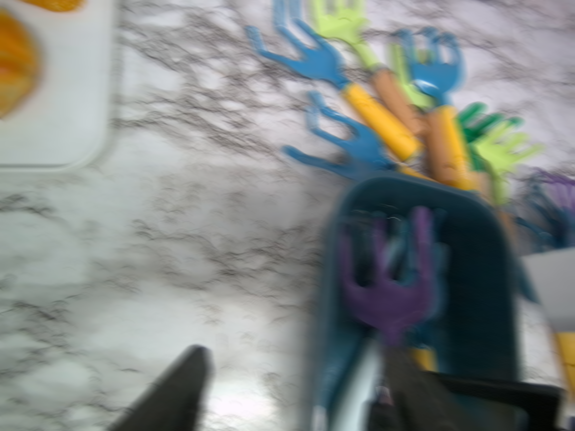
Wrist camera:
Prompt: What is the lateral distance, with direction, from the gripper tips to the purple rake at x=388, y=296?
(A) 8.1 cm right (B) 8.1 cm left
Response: (A)

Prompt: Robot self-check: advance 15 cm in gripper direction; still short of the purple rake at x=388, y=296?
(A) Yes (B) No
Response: (B)

